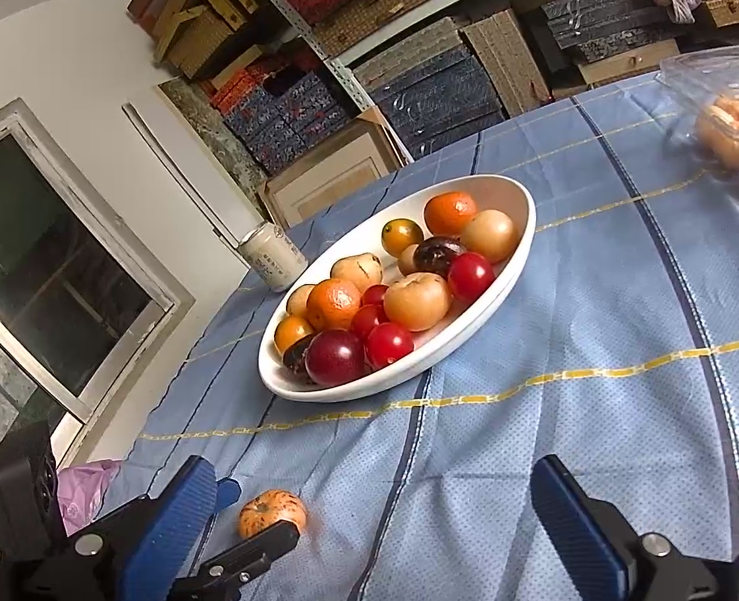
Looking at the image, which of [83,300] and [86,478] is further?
[83,300]

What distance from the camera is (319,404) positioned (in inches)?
11.63

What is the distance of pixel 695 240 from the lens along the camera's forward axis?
18.7 cm

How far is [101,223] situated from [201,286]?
48.9 cm

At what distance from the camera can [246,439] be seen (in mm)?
323

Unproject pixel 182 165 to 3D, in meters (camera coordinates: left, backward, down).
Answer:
(0.761, -1.476, -0.575)

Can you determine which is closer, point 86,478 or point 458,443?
point 458,443

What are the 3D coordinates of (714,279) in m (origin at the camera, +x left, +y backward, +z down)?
(-0.188, -0.161, -0.019)

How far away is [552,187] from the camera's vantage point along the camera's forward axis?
13.36 inches

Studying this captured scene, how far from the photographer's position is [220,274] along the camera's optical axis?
155.3 centimetres

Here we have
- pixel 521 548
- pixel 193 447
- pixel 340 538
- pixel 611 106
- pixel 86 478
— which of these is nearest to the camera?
pixel 521 548

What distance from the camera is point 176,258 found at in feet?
4.676

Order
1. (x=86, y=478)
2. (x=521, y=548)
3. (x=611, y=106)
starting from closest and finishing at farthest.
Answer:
(x=521, y=548)
(x=611, y=106)
(x=86, y=478)

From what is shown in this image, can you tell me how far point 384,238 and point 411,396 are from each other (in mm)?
165

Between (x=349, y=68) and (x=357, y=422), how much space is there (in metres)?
1.378

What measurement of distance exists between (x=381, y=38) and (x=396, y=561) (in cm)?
139.4

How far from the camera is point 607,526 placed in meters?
0.066

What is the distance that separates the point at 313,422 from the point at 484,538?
165 millimetres

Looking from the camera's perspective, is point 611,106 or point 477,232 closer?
point 477,232

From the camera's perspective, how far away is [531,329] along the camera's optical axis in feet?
0.741

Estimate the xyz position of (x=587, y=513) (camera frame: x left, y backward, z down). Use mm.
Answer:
(-50, -72, 47)

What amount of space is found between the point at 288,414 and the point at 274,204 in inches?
58.21

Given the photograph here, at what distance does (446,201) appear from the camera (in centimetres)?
32.0
